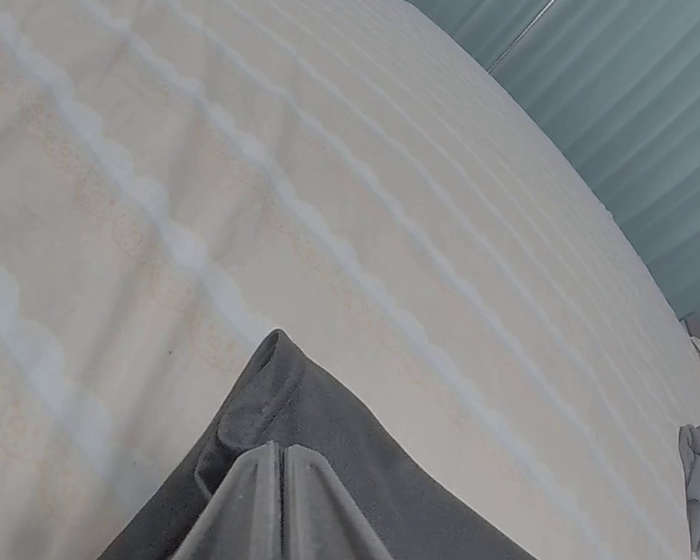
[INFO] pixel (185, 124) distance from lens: 19.1 cm
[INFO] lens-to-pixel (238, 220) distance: 18.1 cm
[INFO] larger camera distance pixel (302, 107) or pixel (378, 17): pixel (378, 17)
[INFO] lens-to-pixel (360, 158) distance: 28.2 cm
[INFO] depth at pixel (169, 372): 12.7 cm
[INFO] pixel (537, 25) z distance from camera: 115.6 cm
